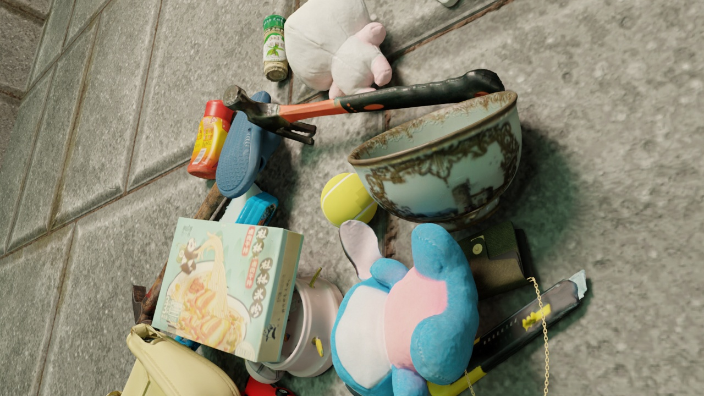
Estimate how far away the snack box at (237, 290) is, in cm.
59.9
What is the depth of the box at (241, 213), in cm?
73.7
